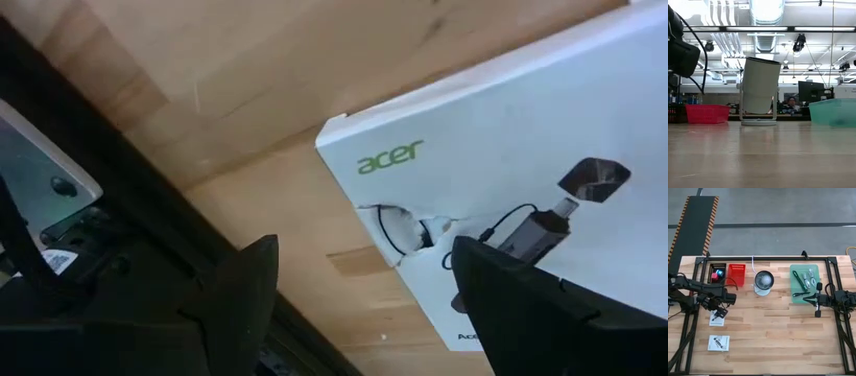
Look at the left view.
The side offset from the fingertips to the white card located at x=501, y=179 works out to 0.037 m right.
